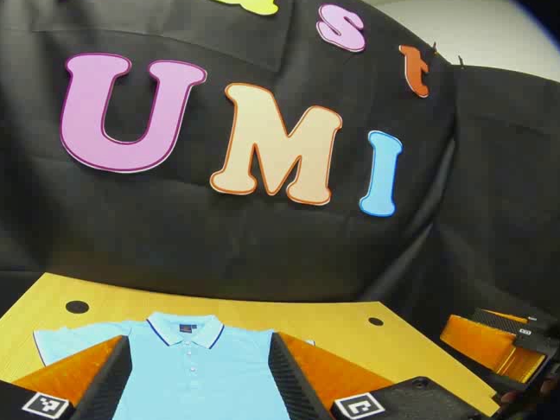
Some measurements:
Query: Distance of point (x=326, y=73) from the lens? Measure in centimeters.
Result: about 66.5 centimeters
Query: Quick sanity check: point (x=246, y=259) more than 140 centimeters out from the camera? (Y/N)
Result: N
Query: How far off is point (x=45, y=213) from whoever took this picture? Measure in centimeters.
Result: about 44.8 centimeters
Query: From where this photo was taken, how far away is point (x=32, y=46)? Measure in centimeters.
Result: about 33.3 centimeters
